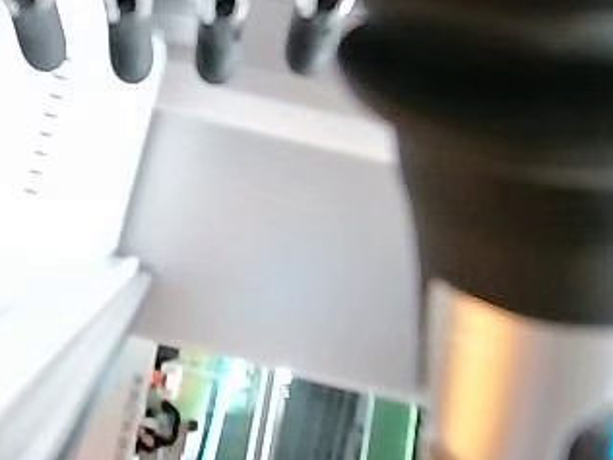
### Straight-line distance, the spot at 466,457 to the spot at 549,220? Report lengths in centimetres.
I'd say 5 centimetres.

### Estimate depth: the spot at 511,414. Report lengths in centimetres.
Looks like 9 centimetres.

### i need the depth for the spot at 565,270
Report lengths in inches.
Its depth is about 3 inches.

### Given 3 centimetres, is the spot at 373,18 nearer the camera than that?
No

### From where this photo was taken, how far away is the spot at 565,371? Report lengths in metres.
Its depth is about 0.08 metres.

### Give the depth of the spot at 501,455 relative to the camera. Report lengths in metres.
It's roughly 0.10 metres from the lens.

